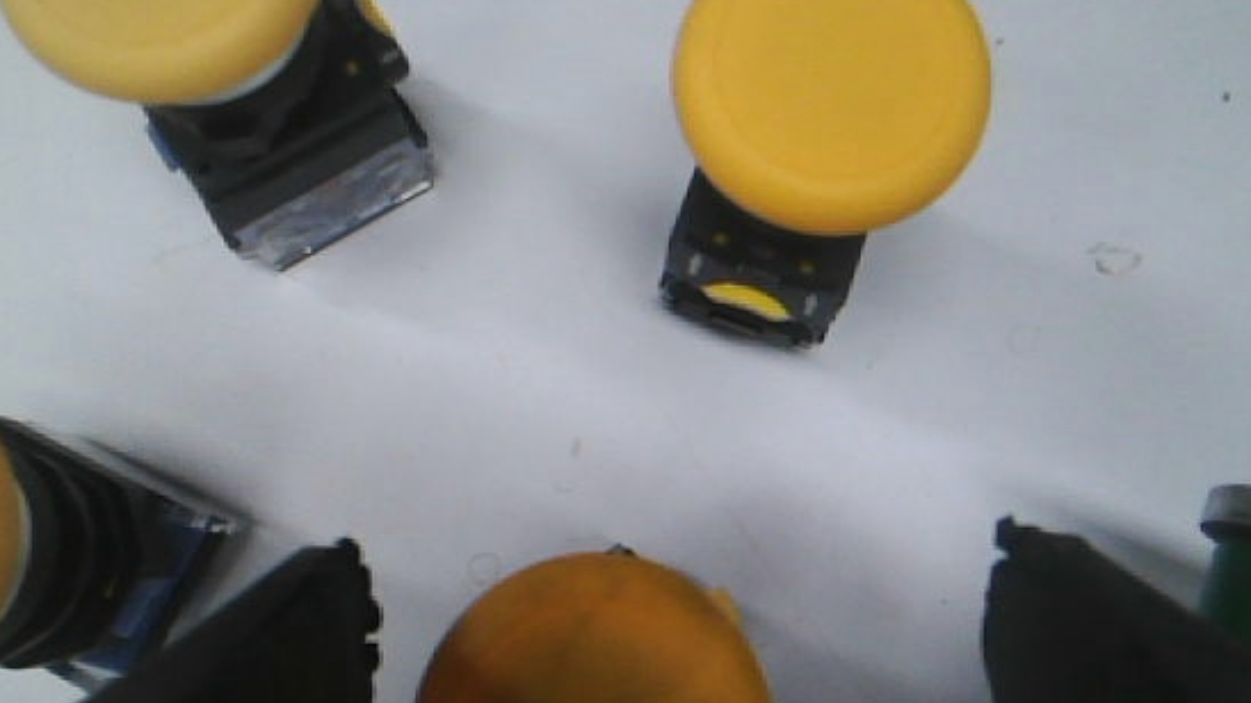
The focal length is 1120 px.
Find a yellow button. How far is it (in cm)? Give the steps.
Position in the image: (829, 76)
Opposite edges: (674, 81), (989, 81)
Span in pixels = 989 - 674 = 315 px
True span ≈ 3.8 cm
Depth = focal length · true span / span in pixels = 1120 · 3.8 / 315 = 13.5 cm
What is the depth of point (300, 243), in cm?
19.6
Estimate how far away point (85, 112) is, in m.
0.206
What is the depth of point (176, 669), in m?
0.085
